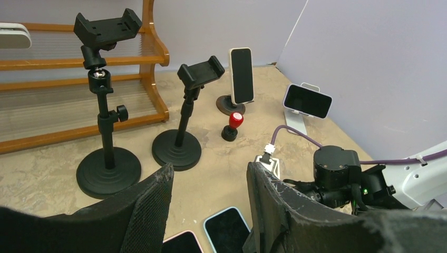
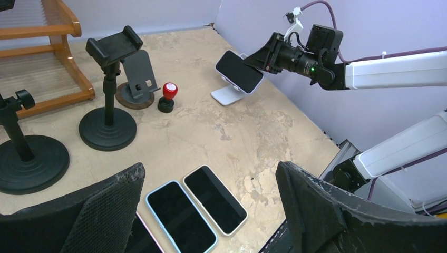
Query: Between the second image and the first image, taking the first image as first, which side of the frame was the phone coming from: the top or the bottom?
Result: the top
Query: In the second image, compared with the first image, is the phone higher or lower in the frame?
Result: lower
